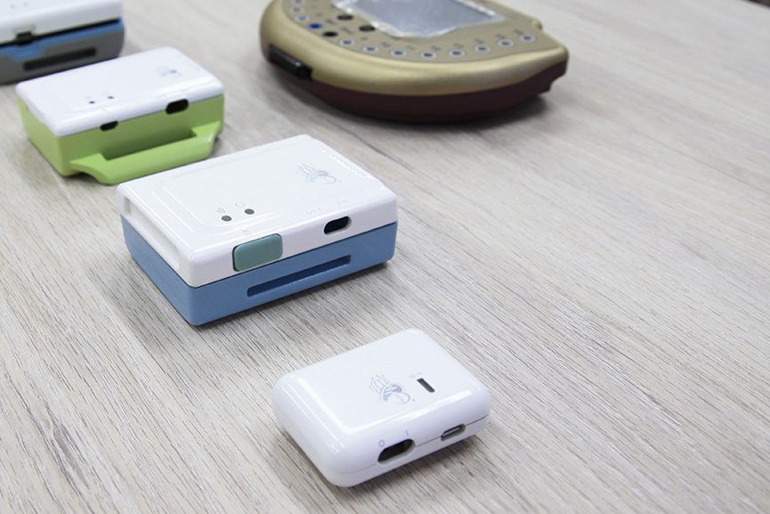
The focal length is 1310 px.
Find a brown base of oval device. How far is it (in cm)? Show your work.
Pixel: (431, 102)
Edges: (292, 81), (566, 70)
Size in the image = √((566 − 292)² + (81 − 70)²) = 274 px
Actual size ≈ 11.2 cm
Depth = focal length × actual size ÷ size in the image = 1310 × 11.2 ÷ 274 = 53.5 cm
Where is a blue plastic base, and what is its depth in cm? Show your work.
Pixel: (262, 276)
Edges: (157, 287), (392, 257)
Size in the image = √((392 − 157)² + (287 − 257)²) = 237 px
Actual size ≈ 8.0 cm
Depth = focal length × actual size ÷ size in the image = 1310 × 8.0 ÷ 237 = 44.2 cm
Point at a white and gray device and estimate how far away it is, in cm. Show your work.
Pixel: (379, 407)
Edges: (280, 422), (486, 388)
Size in the image = √((486 − 280)² + (422 − 388)²) = 209 px
Actual size ≈ 6.2 cm
Depth = focal length × actual size ÷ size in the image = 1310 × 6.2 ÷ 209 = 38.9 cm
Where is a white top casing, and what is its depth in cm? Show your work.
Pixel: (252, 206)
Edges: (128, 220), (386, 188)
Size in the image = √((386 − 128)² + (220 − 188)²) = 260 px
Actual size ≈ 8.8 cm
Depth = focal length × actual size ÷ size in the image = 1310 × 8.8 ÷ 260 = 44.3 cm
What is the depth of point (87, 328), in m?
0.43
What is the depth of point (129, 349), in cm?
42.5
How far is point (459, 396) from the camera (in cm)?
38.7
